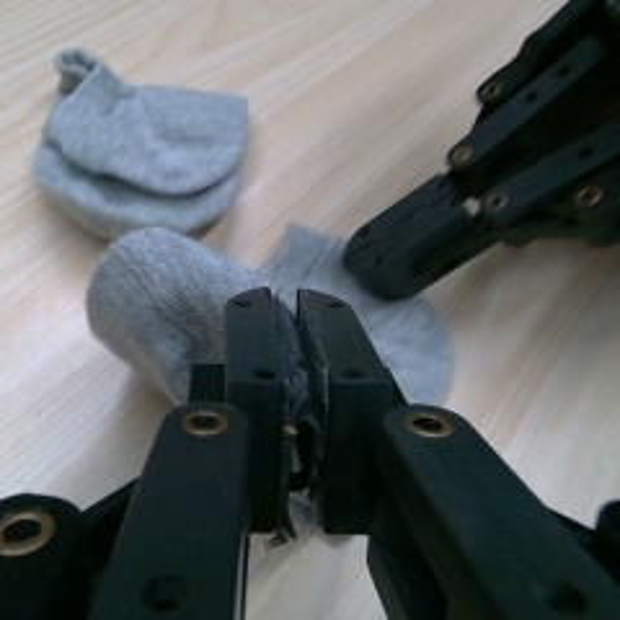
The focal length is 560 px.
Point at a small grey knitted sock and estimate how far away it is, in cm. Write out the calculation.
Location: (143, 143)
Opposite edges: (44, 133), (236, 174)
Size in the image = sqrt((236 - 44)**2 + (174 - 133)**2) = 196 px
Physical size ~ 7.0 cm
Distance from the camera = focal length * physical size / size in the image = 560 * 7.0 / 196 = 20.0 cm
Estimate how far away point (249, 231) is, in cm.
20.5
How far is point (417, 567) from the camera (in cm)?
6.8
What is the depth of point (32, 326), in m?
0.174
